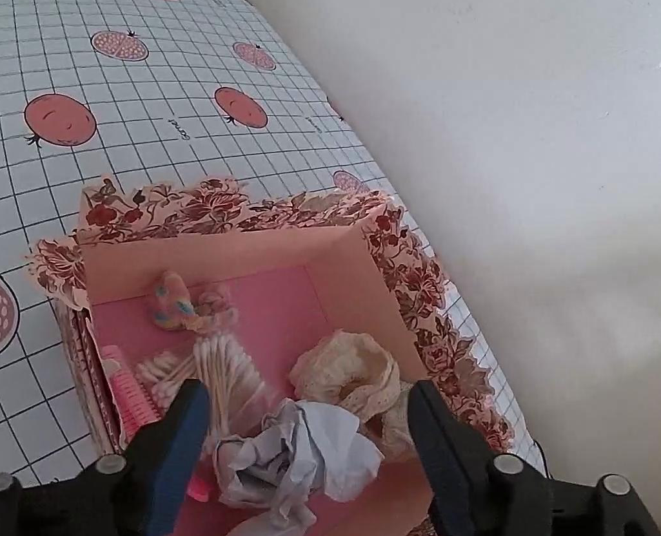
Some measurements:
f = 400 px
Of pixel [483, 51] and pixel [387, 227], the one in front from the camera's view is pixel [387, 227].
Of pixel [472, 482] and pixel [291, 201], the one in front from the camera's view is pixel [472, 482].
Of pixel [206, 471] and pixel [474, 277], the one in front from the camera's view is pixel [206, 471].
